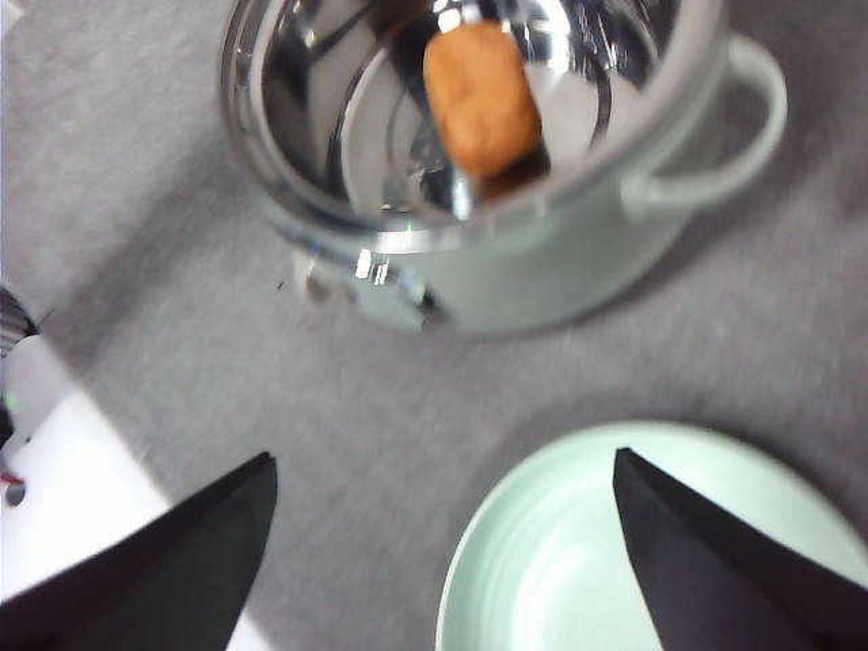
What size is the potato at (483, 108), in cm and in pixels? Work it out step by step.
True size ≈ 7.7 cm
Edges: (458, 28), (502, 168)
Size in the image = √((502 - 458)² + (168 - 28)²) = 147 px
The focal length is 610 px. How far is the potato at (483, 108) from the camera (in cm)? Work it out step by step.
Distance from the camera = focal length × true size / size in the image = 610 × 7.7 / 147 = 32.0 cm
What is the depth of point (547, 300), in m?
0.290
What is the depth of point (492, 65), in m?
0.303
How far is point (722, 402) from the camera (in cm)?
31.3
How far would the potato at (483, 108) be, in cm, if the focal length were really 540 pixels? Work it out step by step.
Distance from the camera = focal length × true size / size in the image = 540 × 7.7 / 147 = 28.3 cm
